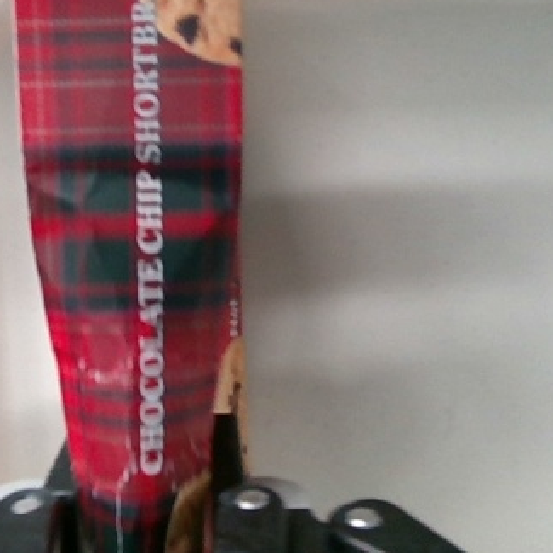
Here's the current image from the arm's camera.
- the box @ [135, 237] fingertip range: 3.0 inches
